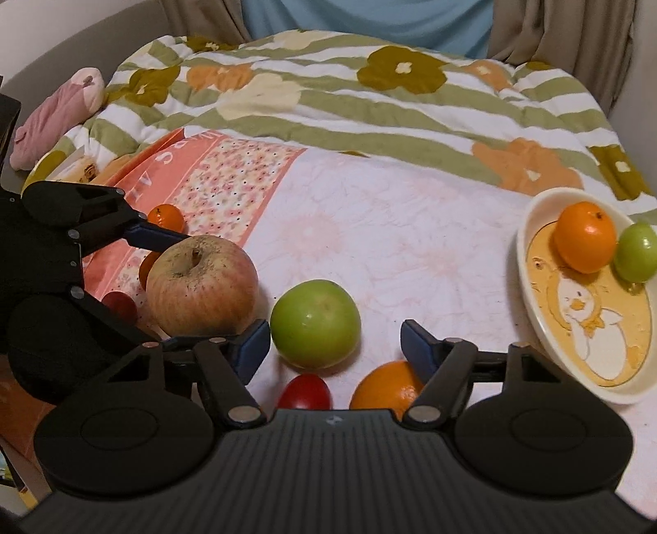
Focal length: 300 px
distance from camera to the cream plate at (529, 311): 166 millimeters
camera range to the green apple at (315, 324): 158 millimeters
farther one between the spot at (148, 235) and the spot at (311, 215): the spot at (311, 215)
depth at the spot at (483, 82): 665 millimeters
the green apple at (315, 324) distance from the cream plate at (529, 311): 137 millimeters
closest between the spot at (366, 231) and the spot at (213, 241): the spot at (213, 241)
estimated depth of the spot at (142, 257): 242 millimeters
